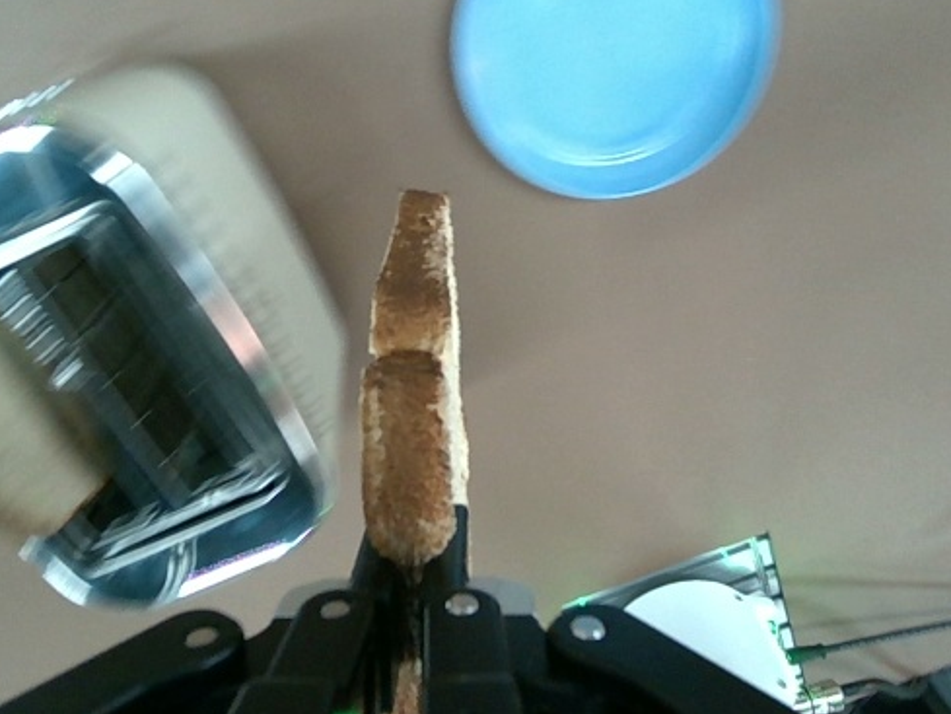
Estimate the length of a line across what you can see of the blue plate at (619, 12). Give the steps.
Physical span ~ 20.6 cm
Edge pixels: (452, 33), (776, 33)
Span in the image = 776 - 452 = 324 px
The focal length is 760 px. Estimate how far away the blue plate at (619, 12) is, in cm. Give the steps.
Distance from the camera = focal length * physical span / span in the image = 760 * 20.6 / 324 = 48.3 cm
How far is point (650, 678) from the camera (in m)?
0.097
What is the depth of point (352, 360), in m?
0.551
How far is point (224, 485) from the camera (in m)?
0.371
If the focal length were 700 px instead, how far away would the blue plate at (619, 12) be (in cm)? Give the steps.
Distance from the camera = focal length * physical span / span in the image = 700 * 20.6 / 324 = 44.5 cm
